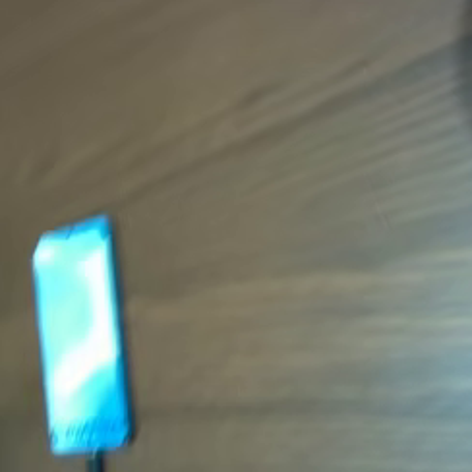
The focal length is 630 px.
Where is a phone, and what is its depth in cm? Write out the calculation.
Location: (74, 252)
Endpoints: (69, 226), (93, 453)
Span in pixels = sqrt((93 - 69)**2 + (453 - 226)**2) = 228 px
Actual span ~ 16.4 cm
Distance = focal length * actual span / span in pixels = 630 * 16.4 / 228 = 45.3 cm
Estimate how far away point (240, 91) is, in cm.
39.9
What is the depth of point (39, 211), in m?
0.485
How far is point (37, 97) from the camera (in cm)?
49.3
